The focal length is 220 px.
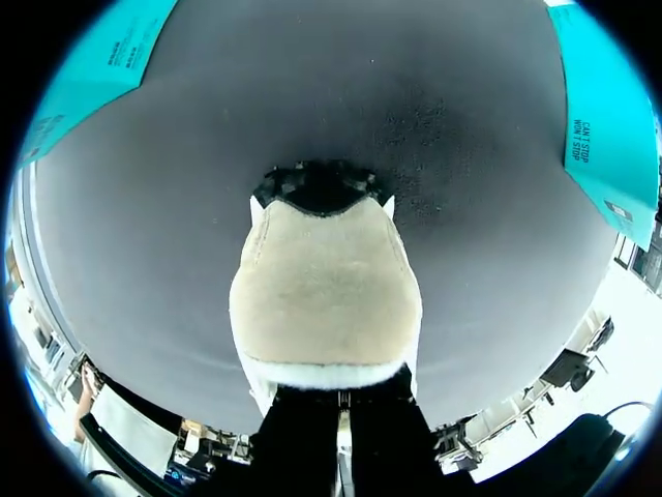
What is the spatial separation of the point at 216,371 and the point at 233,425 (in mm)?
263

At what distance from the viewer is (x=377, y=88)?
0.352ft

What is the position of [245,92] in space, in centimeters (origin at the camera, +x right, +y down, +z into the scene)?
(-6.4, -10.3, 9.9)

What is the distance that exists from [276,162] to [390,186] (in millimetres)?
76

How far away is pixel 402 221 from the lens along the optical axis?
0.15 metres

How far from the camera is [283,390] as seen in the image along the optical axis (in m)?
0.06

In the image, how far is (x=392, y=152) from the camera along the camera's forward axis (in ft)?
0.42

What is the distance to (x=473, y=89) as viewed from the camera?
10.6cm

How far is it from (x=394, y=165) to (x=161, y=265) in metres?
0.21

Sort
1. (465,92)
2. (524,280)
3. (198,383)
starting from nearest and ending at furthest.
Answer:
(465,92) < (524,280) < (198,383)

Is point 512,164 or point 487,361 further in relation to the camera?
point 487,361

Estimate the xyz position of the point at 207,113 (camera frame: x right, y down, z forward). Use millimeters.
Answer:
(-92, -94, 100)

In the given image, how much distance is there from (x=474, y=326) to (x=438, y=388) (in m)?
0.15

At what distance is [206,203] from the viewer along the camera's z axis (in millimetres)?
129

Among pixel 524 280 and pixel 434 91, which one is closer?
pixel 434 91

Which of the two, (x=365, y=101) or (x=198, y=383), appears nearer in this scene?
(x=365, y=101)

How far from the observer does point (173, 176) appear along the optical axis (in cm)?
11.5

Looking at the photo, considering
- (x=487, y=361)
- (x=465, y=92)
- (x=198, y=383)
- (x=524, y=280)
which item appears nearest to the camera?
(x=465, y=92)

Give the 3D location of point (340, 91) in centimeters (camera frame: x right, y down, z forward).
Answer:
(-0.3, -10.1, 10.7)

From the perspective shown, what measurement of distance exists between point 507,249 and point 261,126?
9.27 inches

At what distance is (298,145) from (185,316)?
19.4 centimetres

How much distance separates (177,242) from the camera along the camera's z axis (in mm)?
138

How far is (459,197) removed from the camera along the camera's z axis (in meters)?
0.15
